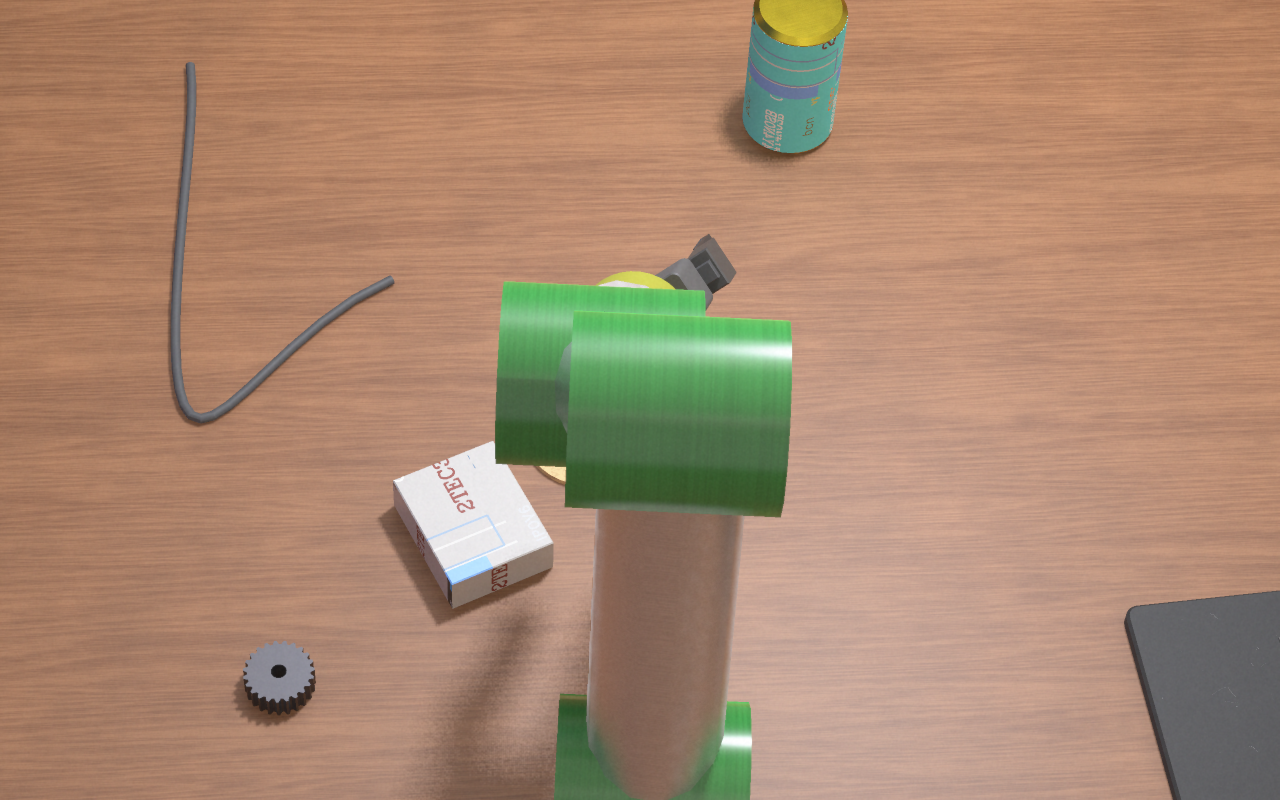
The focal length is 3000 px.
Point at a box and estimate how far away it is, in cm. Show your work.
Position in the image: (473, 524)
Edges: (439, 462), (508, 585)
Size in pixels = √((508 − 439)² + (585 − 462)²) = 141 px
Real size ≈ 9.4 cm
Distance from the camera = focal length × real size ÷ size in pixels = 3000 × 9.4 ÷ 141 = 200.0 cm
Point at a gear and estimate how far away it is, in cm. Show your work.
Position in the image: (279, 678)
Edges: (274, 641), (283, 711)
Size in pixels = √((283 − 274)² + (711 − 641)²) = 71 px
Real size ≈ 4.6 cm
Distance from the camera = focal length × real size ÷ size in pixels = 3000 × 4.6 ÷ 71 = 194.4 cm
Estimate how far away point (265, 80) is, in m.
2.182
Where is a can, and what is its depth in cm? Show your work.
Position in the image: (793, 72)
Edges: (747, 70), (838, 79)
Size in pixels = √((838 − 747)² + (79 − 70)²) = 91 px
Real size ≈ 6.4 cm
Distance from the camera = focal length × real size ÷ size in pixels = 3000 × 6.4 ÷ 91 = 211.0 cm
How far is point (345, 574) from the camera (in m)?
1.937
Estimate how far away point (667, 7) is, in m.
2.240
